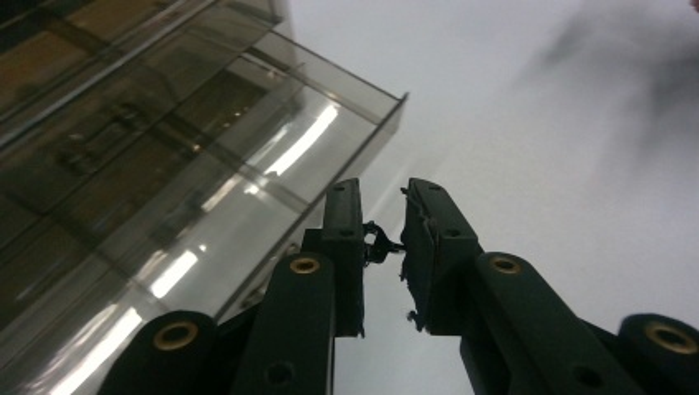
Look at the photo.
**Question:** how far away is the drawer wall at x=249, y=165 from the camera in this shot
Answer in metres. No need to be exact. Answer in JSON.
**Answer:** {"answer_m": 0.24}

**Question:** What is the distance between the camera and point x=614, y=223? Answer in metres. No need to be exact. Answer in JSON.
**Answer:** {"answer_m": 0.22}

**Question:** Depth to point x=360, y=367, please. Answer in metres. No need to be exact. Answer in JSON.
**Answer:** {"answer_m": 0.18}

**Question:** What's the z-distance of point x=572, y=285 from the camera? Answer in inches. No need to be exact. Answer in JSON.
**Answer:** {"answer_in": 8}

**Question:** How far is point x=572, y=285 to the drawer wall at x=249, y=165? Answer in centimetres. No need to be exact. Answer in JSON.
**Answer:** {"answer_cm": 21}

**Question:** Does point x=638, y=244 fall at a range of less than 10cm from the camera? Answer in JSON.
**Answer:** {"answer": false}

